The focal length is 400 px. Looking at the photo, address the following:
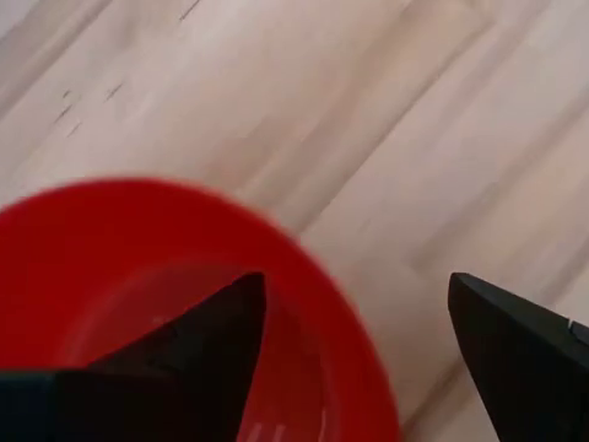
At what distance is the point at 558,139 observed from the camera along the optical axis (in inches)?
4.72

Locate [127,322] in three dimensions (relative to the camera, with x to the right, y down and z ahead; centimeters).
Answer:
(-5.1, 3.1, 12.6)

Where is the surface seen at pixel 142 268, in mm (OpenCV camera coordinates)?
(-45, 14, 122)

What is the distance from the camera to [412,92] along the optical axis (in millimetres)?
129

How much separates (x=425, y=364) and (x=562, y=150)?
0.261 feet

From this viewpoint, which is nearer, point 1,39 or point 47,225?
point 47,225

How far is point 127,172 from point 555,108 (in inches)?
5.65

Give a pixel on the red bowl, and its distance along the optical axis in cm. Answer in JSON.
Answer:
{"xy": [112, 306], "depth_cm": 12.5}

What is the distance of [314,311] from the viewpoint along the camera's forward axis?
0.12 metres

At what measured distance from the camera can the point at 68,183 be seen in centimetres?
14.3

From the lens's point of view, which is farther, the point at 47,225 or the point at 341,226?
the point at 341,226

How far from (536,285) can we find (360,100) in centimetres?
8.0

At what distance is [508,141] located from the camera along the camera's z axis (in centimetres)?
12.2

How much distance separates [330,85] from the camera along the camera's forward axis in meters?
0.13

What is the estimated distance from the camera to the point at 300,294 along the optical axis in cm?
11.7

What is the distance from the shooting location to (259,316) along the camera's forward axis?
10.1 centimetres

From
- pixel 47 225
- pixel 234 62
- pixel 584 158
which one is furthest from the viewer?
pixel 234 62

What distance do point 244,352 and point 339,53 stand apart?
10.2 centimetres
